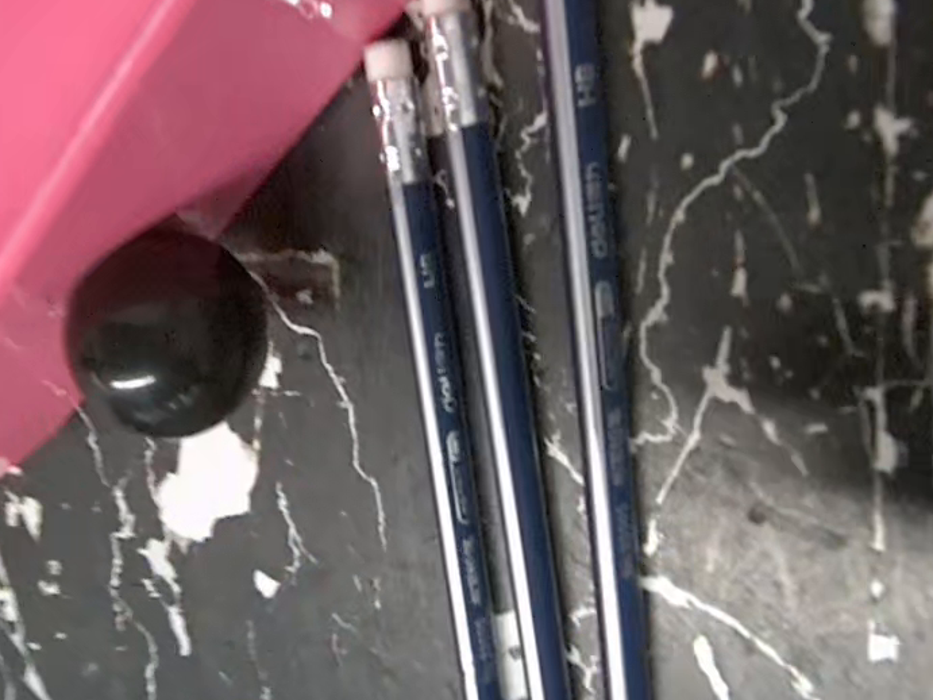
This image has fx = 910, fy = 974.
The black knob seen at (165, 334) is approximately 28 mm in width.
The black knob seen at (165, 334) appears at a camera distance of 132 mm.
